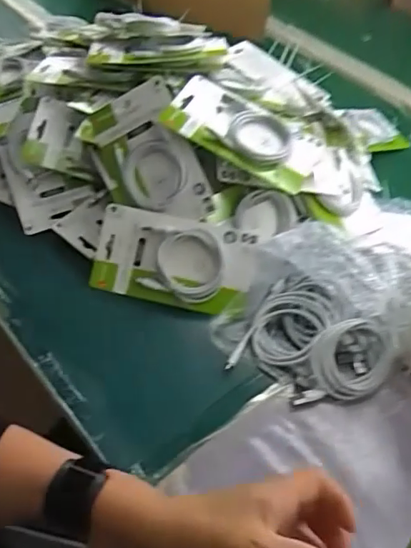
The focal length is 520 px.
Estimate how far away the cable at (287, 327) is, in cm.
56.9
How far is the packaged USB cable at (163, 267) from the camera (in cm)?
60.2
